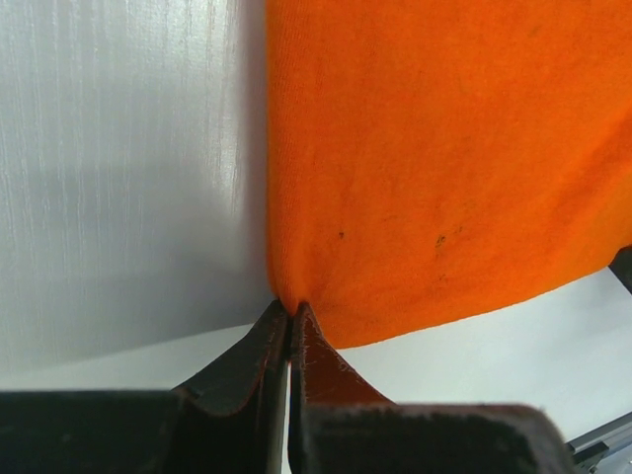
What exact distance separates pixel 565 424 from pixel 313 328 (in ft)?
1.301

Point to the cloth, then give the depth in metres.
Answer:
(482, 159), 0.141 metres

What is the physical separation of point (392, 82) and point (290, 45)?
1.17 inches

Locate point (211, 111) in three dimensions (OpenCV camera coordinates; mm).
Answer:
(-25, -30, 103)

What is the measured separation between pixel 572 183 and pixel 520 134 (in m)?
0.049

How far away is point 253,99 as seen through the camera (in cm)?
10.5

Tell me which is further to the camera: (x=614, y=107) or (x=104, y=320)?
(x=614, y=107)

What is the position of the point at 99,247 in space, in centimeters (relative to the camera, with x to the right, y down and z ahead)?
(-5.6, 0.3, 10.8)

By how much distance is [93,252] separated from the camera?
108 mm

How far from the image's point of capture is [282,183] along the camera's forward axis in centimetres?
11.6

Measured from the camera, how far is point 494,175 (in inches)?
5.83

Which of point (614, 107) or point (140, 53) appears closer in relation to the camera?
point (140, 53)

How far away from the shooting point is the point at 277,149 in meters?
0.111

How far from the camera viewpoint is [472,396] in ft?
0.867

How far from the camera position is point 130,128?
9.7 centimetres

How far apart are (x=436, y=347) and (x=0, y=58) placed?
0.645 ft

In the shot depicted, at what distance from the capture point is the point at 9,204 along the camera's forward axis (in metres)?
0.094

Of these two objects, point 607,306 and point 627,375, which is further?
point 627,375
